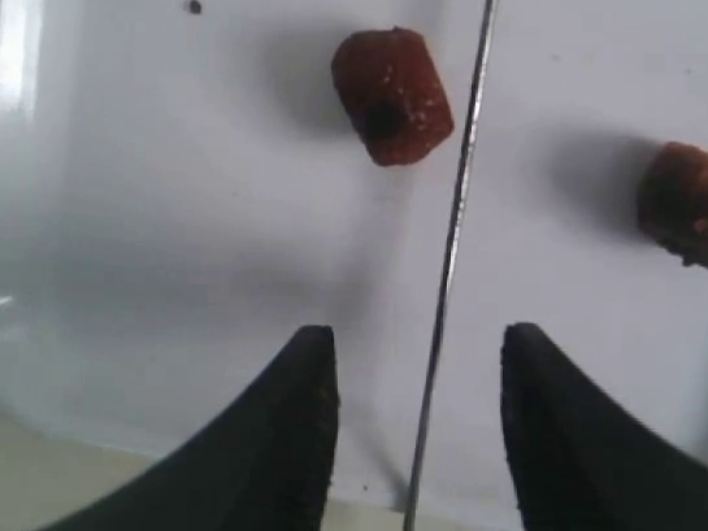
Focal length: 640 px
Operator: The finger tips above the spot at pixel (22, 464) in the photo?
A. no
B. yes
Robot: B
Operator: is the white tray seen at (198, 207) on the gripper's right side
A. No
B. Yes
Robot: A
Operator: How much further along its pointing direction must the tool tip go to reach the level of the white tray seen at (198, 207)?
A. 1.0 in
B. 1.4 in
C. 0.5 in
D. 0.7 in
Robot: B
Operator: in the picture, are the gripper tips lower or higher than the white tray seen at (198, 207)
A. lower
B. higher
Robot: A
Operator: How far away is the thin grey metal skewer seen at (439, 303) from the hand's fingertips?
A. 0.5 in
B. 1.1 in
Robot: B
